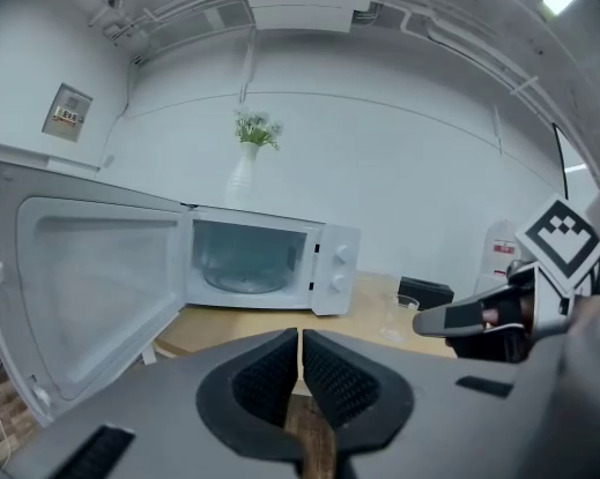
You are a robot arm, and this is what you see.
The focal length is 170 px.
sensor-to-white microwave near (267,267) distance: 68.8 centimeters
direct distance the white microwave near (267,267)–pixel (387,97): 172.5 centimeters
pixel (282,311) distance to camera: 46.8 centimeters
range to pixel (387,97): 120.7 centimeters
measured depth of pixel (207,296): 39.1 centimeters
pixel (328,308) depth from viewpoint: 44.8 centimeters
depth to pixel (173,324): 30.4 centimeters
